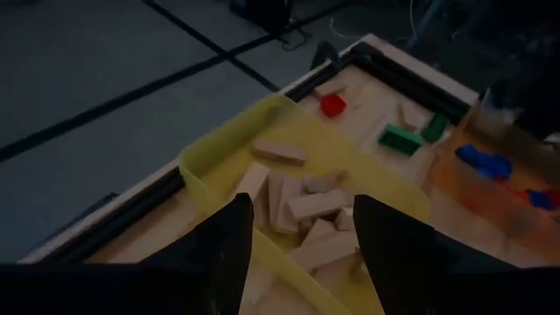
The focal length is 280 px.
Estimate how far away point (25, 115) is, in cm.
133.4
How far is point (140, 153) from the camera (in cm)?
134.3
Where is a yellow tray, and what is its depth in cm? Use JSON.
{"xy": [216, 158], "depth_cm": 37.2}
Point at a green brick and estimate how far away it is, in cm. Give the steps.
Location: (399, 139)
Opposite edges: (383, 132), (419, 147)
Size in the image = √((419 - 383)² + (147 - 132)²) = 39 px
Actual size ≈ 6.6 cm
Depth = focal length · actual size / size in the image = 280 · 6.6 / 39 = 47.4 cm
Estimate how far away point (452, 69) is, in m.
2.57
